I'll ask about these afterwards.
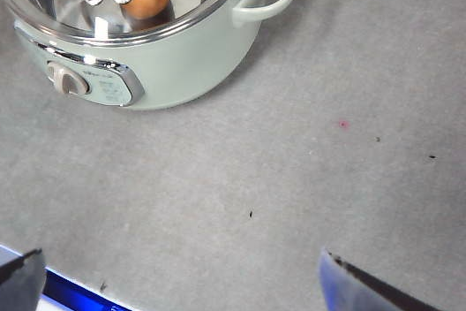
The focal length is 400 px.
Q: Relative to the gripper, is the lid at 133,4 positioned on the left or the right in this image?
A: left
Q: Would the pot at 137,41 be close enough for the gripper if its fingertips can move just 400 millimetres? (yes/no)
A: yes
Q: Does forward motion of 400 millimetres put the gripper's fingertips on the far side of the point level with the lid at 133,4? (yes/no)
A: yes
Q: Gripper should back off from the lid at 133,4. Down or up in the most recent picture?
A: down
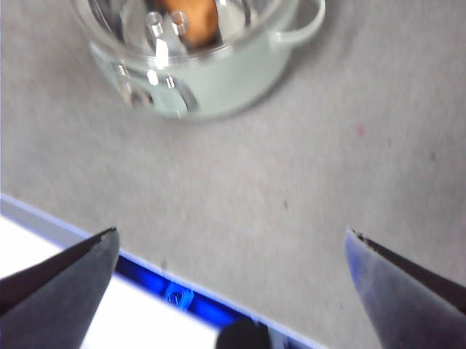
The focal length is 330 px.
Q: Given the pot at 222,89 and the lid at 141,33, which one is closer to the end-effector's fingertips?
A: the pot
